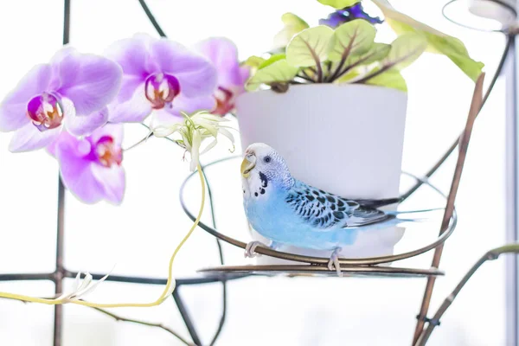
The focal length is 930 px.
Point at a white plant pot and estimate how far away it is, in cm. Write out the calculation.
Location: (333, 146)
Endpoints: (271, 91), (402, 234)
Size in pixels = sqrt((402 - 271)**2 + (234 - 91)**2) = 194 px
Real size ~ 14.2 cm
Distance = focal length * real size / size in pixels = 930 * 14.2 / 194 = 68.1 cm
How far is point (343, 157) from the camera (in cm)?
67.3
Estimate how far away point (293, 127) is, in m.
0.672
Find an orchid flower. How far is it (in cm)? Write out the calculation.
Location: (160, 80)
Endpoints: (123, 75), (215, 85)
Size in pixels = sqrt((215 - 123)**2 + (85 - 75)**2) = 93 px
Real size ~ 7.1 cm
Distance = focal length * real size / size in pixels = 930 * 7.1 / 93 = 71.0 cm
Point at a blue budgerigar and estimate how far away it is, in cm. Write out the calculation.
Location: (302, 208)
Endpoints: (243, 184), (402, 221)
Size in pixels = sqrt((402 - 243)**2 + (221 - 184)**2) = 163 px
Real size ~ 11.3 cm
Distance = focal length * real size / size in pixels = 930 * 11.3 / 163 = 64.5 cm
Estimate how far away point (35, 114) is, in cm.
65.4
